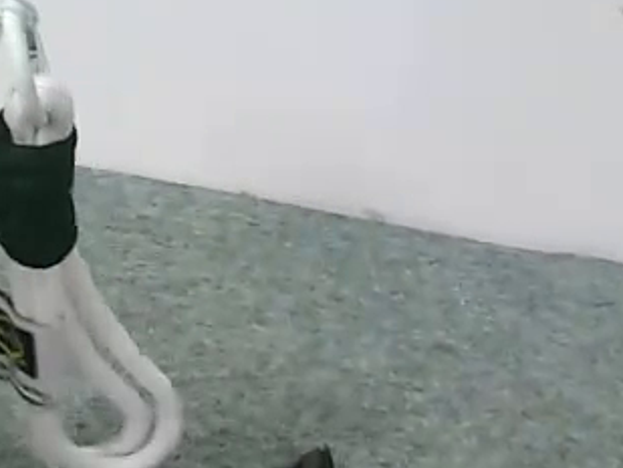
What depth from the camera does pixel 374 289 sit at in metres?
0.400

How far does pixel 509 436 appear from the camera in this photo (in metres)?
0.329

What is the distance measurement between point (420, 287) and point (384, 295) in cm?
1.8

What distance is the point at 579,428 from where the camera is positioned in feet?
1.099

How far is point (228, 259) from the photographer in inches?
16.13

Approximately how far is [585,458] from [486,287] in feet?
0.346

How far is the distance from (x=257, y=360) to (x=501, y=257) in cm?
13.8

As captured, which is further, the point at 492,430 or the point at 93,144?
the point at 93,144

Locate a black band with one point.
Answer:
(33, 194)

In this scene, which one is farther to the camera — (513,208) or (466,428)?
(513,208)

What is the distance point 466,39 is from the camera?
0.409m

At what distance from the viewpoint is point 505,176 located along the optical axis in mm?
435

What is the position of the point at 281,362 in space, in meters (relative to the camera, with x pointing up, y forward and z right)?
(-0.050, 0.356, -0.012)

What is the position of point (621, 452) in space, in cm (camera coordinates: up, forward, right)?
(-8.2, 32.6, 11.6)

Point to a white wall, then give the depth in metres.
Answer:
(559,9), 0.395 metres

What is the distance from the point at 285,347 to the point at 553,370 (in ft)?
0.360

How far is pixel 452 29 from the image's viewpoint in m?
0.408

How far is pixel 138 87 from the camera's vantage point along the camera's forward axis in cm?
43.7
